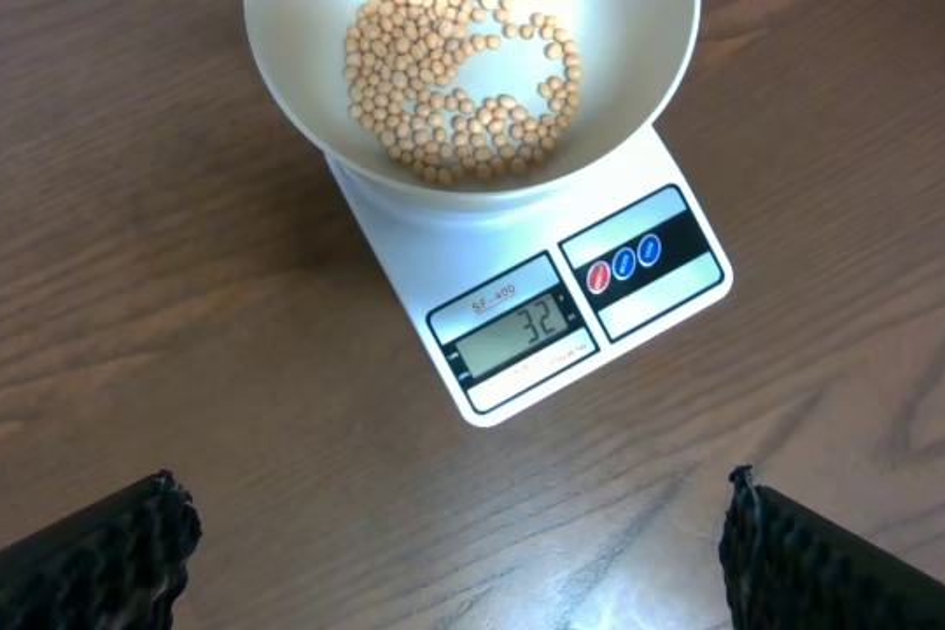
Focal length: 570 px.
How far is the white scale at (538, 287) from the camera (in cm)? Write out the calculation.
True span ≈ 15.0 cm
Edge pixels: (401, 299), (668, 157)
Apparent span = √((668 - 401)² + (299 - 157)²) = 302 px
Depth = focal length × true span / apparent span = 570 × 15.0 / 302 = 28.3 cm
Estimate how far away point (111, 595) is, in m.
0.081
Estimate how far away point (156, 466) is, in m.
0.279
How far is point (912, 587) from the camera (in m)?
0.063
